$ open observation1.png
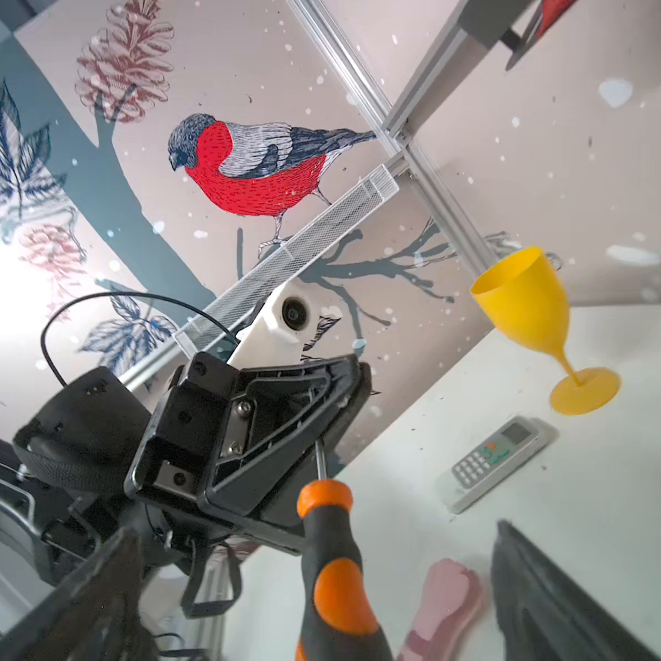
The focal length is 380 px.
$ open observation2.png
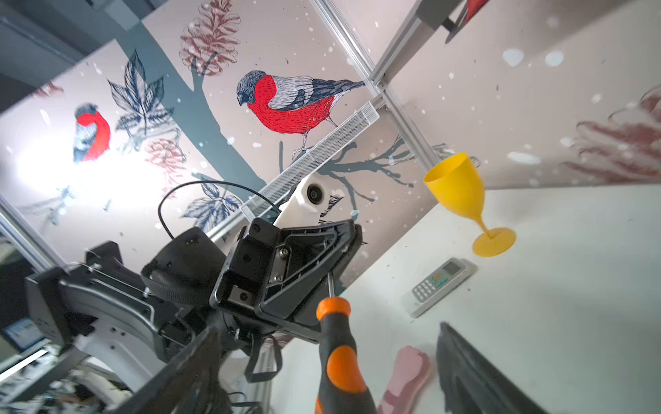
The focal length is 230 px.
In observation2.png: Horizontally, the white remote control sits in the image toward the right.
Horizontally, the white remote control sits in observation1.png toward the right.
